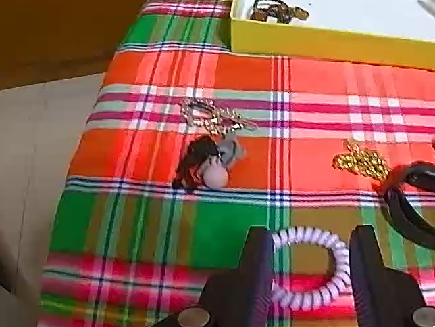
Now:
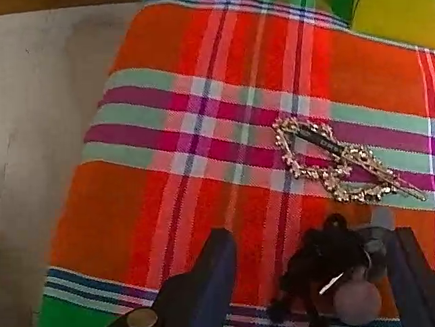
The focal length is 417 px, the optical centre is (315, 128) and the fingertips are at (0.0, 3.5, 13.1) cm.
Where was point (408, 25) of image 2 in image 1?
[266, 44]
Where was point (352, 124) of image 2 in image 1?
[224, 99]
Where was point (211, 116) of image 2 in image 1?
[150, 102]
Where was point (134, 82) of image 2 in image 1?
[112, 91]
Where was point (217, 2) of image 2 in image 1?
[156, 47]
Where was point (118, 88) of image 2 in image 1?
[104, 94]
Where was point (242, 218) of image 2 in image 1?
[162, 145]
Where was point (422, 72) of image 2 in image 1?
[272, 68]
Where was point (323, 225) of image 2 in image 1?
[199, 141]
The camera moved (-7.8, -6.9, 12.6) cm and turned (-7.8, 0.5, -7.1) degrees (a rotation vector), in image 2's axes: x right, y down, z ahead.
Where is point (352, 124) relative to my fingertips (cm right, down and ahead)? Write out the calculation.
Same point in image 1: (224, 99)
Lens distortion: small
With the camera's turn undone = (224, 99) rotated by (7.8, -0.5, 7.1) degrees = (226, 29)
Disparity in x = 226 - 352 = -126 px
Pixels from centre = 226 - 315 = -89 px
Depth = (focal length · move right - pixels from centre · move ahead) / disparity = (417 · (-7.8) - (-89) · 12.6) / (-126) = (-3252.6 - (-1121.4)) / (-126) = -2131.2 / (-126) = 16.9 cm
Right of the camera = (x - centre x) · depth / focal length = (352 - 315) · 16.9 / 417 = 1.5 cm
Down from the camera = (y - centre y) · depth / focal length = (124 - 128) · 16.9 / 417 = -0.2 cm
From the fingertips = (right, down, depth) - fingertips = (1.5, -0.2, 16.9) - (0.0, 3.5, 13.1) = (1.5, -3.7, 3.8) cm
Would closing now pinch that exact spot? no
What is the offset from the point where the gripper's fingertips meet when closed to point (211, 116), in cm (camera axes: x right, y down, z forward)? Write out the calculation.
Same point in image 1: (150, 102)
Lens distortion: noticeable, but triangulation still works here
With the camera's turn undone = (150, 102) rotated by (7.8, -0.5, 7.1) degrees = (150, 23)
Disparity in y = 23 - 116 = -93 px
Pixels from centre = 23 - 128 = -105 px
Depth = (focal length · move down - pixels from centre · move ahead) / disparity = (417 · (-6.9) - (-105) · 12.6) / (-93) = (-2877.3 - (-1323)) / (-93) = -1554.3 / (-93) = 16.7 cm
Right of the camera = (x - centre x) · depth / focal length = (211 - 315) · 16.7 / 417 = -4.2 cm
Down from the camera = (y - centre y) · depth / focal length = (116 - 128) · 16.7 / 417 = -0.5 cm
From the fingertips = (right, down, depth) - fingertips = (-4.2, -0.5, 16.7) - (0.0, 3.5, 13.1) = (-4.2, -4.0, 3.6) cm
Would closing now pinch that exact spot? no
